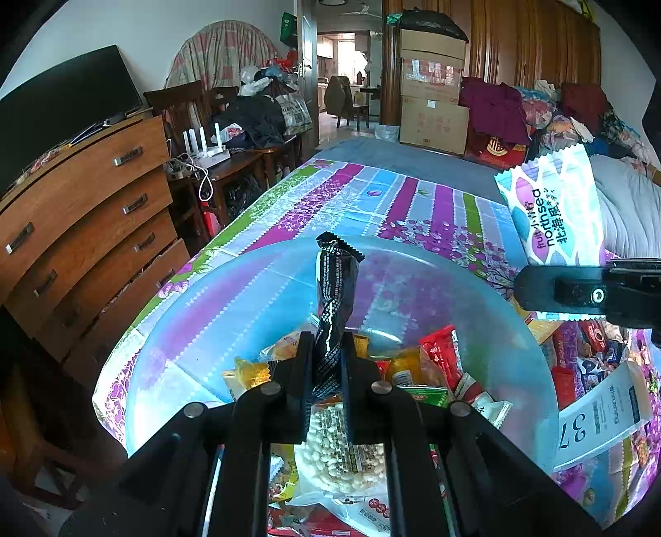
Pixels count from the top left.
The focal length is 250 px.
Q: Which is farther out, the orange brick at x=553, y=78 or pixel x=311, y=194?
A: I can't tell, because I don't see any orange brick.
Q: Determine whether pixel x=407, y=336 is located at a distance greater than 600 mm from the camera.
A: no
